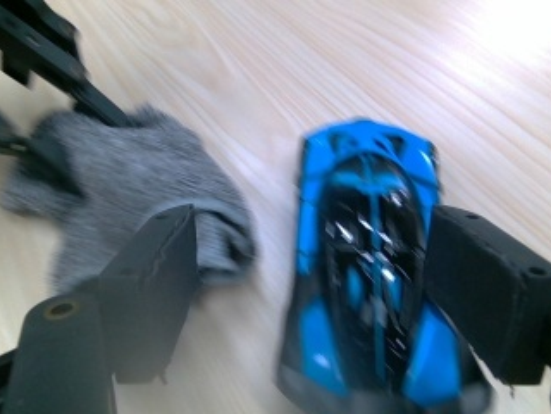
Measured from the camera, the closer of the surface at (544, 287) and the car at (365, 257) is the surface at (544, 287).
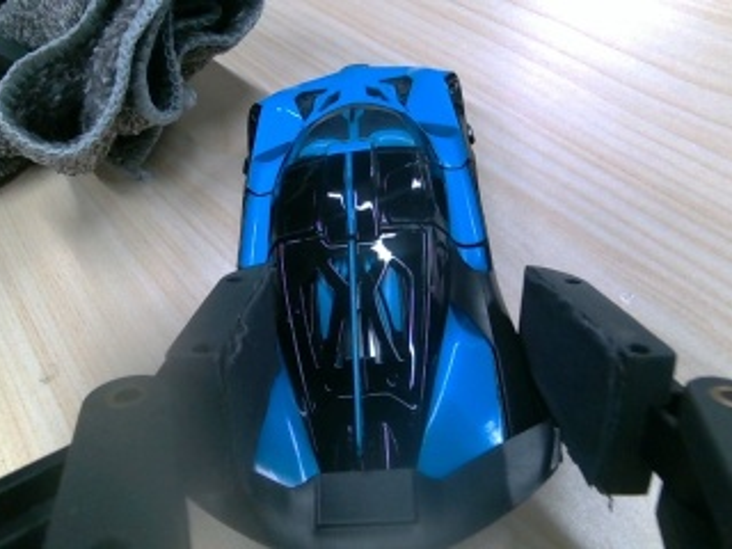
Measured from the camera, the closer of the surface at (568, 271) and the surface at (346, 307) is the surface at (346, 307).
